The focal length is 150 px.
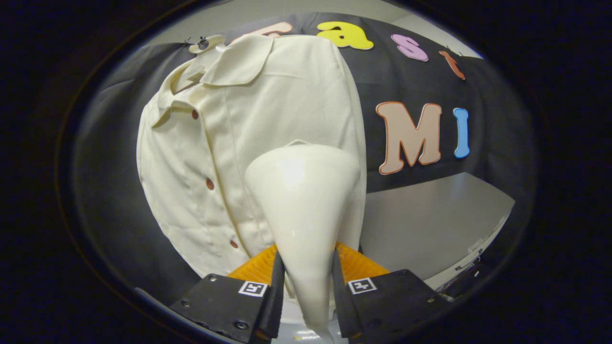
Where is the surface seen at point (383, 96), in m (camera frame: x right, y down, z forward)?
(0.238, -0.298, 0.394)

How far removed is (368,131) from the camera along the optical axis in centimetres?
44.2

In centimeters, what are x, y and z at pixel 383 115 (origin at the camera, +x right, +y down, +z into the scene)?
(23.4, -22.5, 41.6)

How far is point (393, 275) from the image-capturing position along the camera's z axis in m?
0.06

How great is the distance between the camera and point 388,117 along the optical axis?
1.369 ft

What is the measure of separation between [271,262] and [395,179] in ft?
1.74

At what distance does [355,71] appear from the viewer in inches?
14.34

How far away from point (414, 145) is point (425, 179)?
0.19 meters

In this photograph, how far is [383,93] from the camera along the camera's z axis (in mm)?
389

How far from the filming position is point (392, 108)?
0.41 m

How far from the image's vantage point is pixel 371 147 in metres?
0.46

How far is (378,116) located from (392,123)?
58 millimetres

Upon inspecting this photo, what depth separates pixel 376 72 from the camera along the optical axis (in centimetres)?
35.9

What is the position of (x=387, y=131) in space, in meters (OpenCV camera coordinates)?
(0.252, -0.170, 0.436)

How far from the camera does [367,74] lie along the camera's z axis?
0.37 meters
